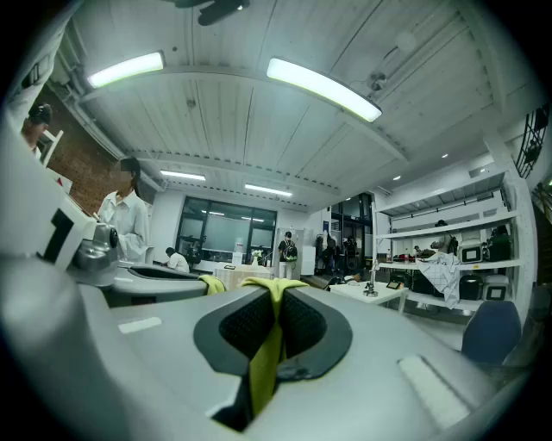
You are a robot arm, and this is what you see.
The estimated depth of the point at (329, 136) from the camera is 1728 millimetres.
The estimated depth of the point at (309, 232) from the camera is 4777 millimetres.
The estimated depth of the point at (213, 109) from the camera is 1423 millimetres.
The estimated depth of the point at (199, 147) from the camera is 2232 millimetres.
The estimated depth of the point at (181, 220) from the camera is 4086 millimetres.
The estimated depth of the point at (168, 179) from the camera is 3692 millimetres.
